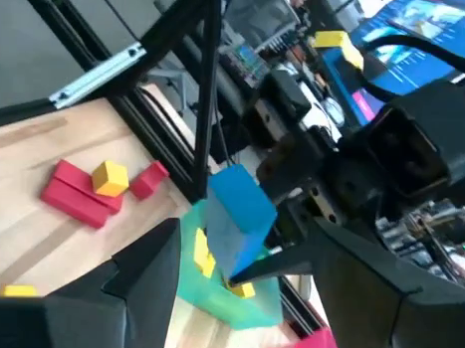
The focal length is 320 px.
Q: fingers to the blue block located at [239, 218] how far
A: 1.7 cm
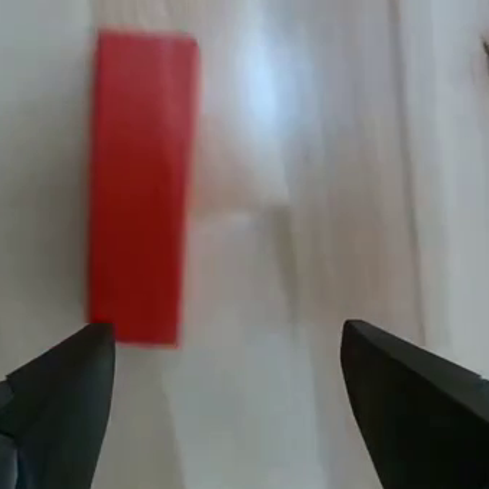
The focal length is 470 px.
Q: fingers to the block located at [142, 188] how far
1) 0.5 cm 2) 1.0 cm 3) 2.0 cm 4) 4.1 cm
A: 4
